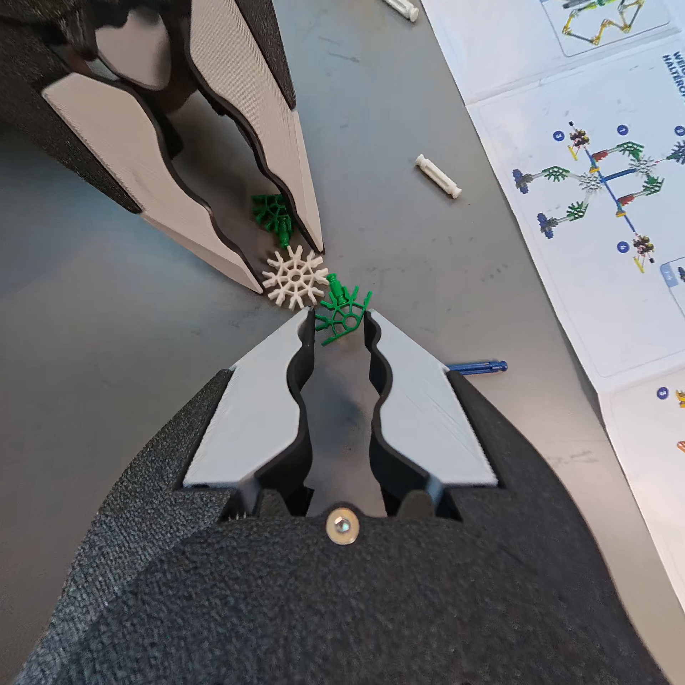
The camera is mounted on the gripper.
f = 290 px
depth to point (318, 424):
16.2 cm.
spatial distance point (546, 594) to point (318, 424):
12.7 cm.
d(point (386, 364), point (237, 12)):
13.6 cm.
deeper of point (393, 250) and point (546, 594):
Point (393, 250).
point (272, 163)/point (386, 364) farther from lens:
Point (272, 163).
distance from camera to point (237, 12):
10.2 cm.
